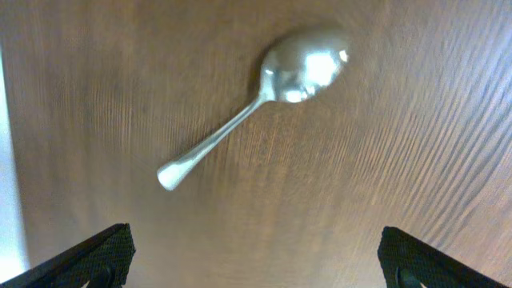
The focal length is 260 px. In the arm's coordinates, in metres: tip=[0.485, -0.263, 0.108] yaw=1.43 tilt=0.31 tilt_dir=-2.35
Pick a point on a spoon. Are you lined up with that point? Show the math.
Spoon: at (305, 61)
Spot straight below the gripper: (290, 154)
Offset right in the image ≈ 0.008 m
Offset up in the image ≈ 0.068 m
Image right, in the arm's axes = (cos(yaw), sin(yaw)) = (cos(1.43), sin(1.43)) = (0.140, 0.990)
Image up, in the arm's axes = (-sin(yaw), cos(yaw)) = (-0.990, 0.140)
Move = offset right · image right + offset up · image up = 0.008 · (0.140, 0.990) + 0.068 · (-0.990, 0.140) = (-0.066, 0.017) m
Goal = tip + move = (0.485, -0.263) + (-0.066, 0.017) = (0.419, -0.246) m
Distance to move = √((-0.066)² + 0.017²) = 0.068 m
Lined up (within 0.02 m)? 0.068 ≥ 0.02, so no
